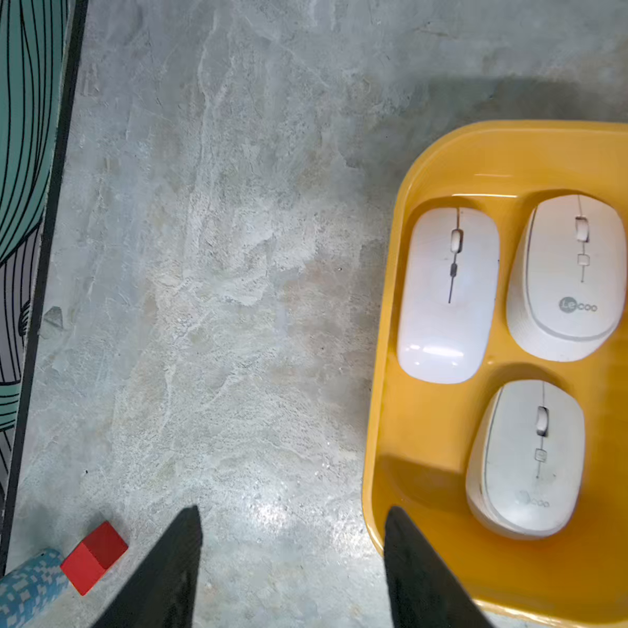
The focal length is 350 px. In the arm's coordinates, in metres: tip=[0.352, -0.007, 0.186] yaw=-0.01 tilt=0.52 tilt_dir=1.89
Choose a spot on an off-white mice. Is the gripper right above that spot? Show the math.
Off-white mice: pixel (447, 294)
Spot straight below the gripper: (332, 396)
Gap right in the picture ≈ 0.073 m
Gap up in the picture ≈ 0.069 m
Picture right, in the arm's axes = (cos(yaw), sin(yaw)) = (cos(-0.01), sin(-0.01)) = (1.000, -0.010)
Picture up, in the arm's axes = (-sin(yaw), cos(yaw)) = (0.010, 1.000)
Move = gap right · picture right + gap up · picture up = 0.073 · (1.000, -0.010) + 0.069 · (0.010, 1.000) = (0.074, 0.068) m
New position = tip + move = (0.352, -0.007) + (0.074, 0.068) = (0.426, 0.061) m
Length of the move = √(0.074² + 0.068²) = 0.100 m
Lined up (within 0.02 m)? 0.100 ≥ 0.02, so no
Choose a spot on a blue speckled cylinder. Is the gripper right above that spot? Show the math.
Blue speckled cylinder: pixel (12, 592)
Spot straight below the gripper: (332, 396)
Gap right in the picture ≈ -0.251 m
Gap up in the picture ≈ -0.147 m
Picture right, in the arm's axes = (cos(yaw), sin(yaw)) = (cos(-0.01), sin(-0.01)) = (1.000, -0.010)
Picture up, in the arm's axes = (-sin(yaw), cos(yaw)) = (0.010, 1.000)
Move = gap right · picture right + gap up · picture up = -0.251 · (1.000, -0.010) + (-0.147) · (0.010, 1.000) = (-0.252, -0.144) m
New position = tip + move = (0.352, -0.007) + (-0.252, -0.144) = (0.100, -0.151) m
Length of the move = √((-0.252)² + (-0.144)²) = 0.290 m
Lined up (within 0.02 m)? 0.290 ≥ 0.02, so no
